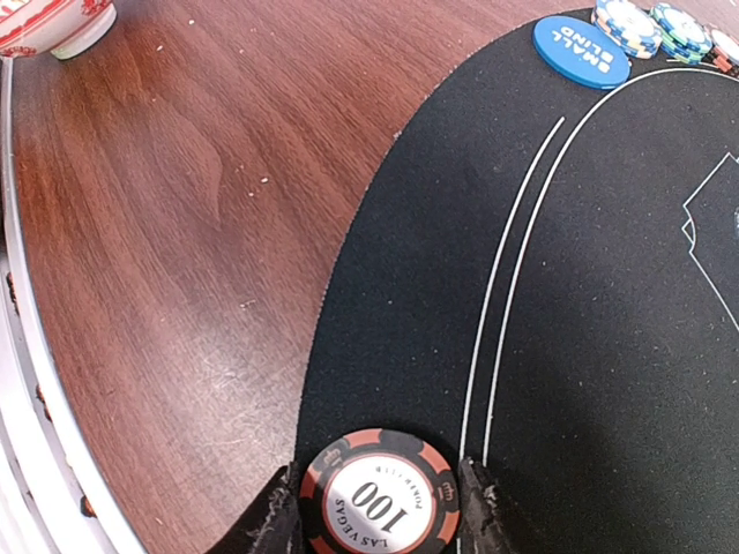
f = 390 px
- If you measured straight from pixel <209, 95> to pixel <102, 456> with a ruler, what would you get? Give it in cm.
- 14.4 cm
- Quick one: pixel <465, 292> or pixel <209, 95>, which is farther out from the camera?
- pixel <209, 95>
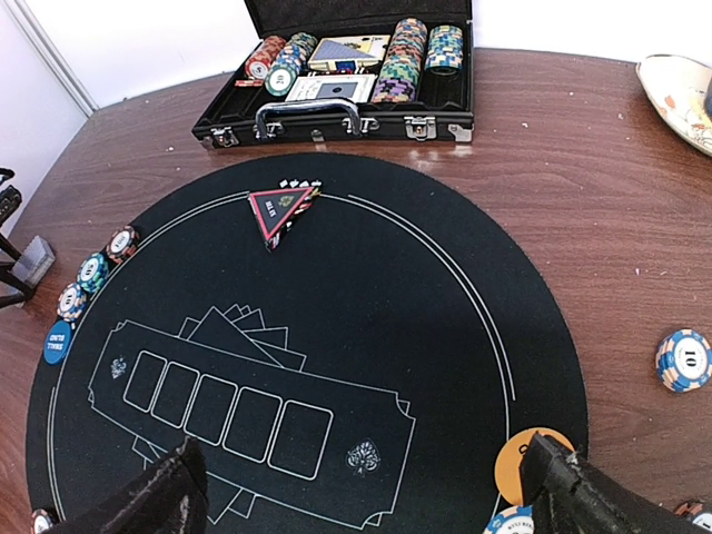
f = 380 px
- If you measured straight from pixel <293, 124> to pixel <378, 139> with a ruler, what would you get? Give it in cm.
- 8.4 cm
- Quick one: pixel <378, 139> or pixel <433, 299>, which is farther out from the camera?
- pixel <378, 139>
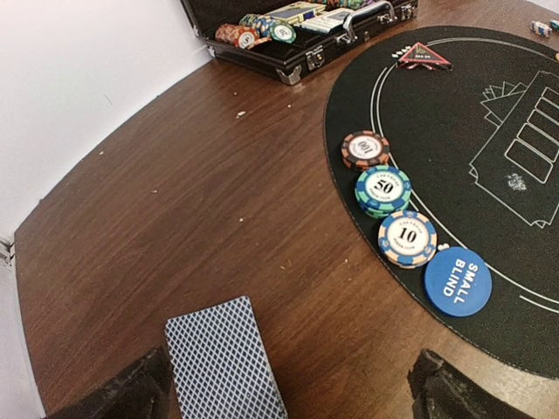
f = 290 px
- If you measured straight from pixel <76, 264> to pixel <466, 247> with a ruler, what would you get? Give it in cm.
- 35.9 cm
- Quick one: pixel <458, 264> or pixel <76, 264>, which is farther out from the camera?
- pixel <76, 264>
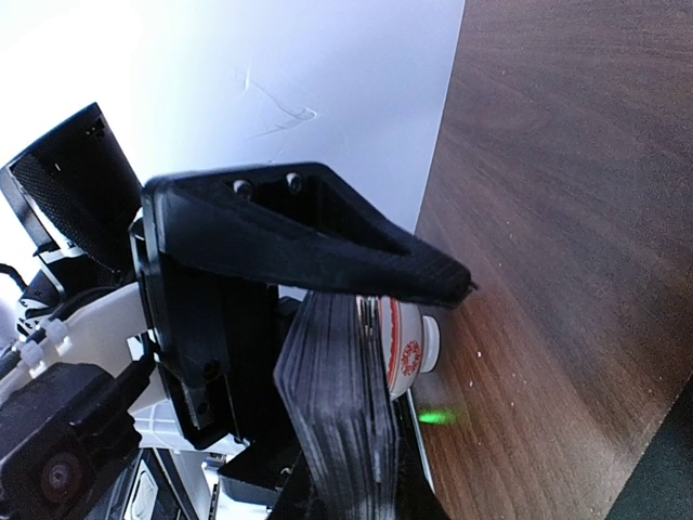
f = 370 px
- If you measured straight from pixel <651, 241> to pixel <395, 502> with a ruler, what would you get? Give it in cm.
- 12.0 cm
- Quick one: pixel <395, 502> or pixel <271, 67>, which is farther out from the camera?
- pixel <271, 67>
